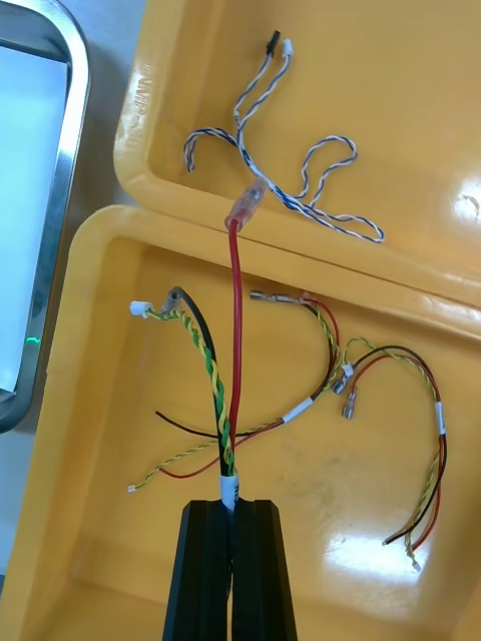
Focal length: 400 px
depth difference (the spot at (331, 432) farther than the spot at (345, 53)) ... 0.047 metres.
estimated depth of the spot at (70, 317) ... 0.196 metres.
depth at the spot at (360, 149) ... 0.237 metres.
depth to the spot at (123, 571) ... 0.302 metres.
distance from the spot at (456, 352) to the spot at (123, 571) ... 0.293 metres.
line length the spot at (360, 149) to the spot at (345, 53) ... 0.054 metres.
